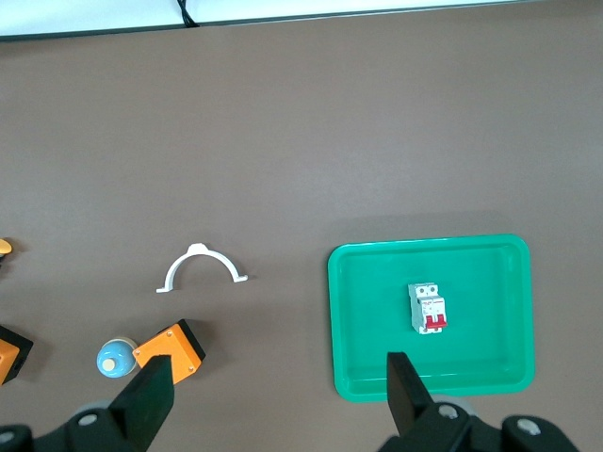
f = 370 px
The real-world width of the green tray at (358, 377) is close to 334 millimetres.
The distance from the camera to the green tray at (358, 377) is 623 millimetres.
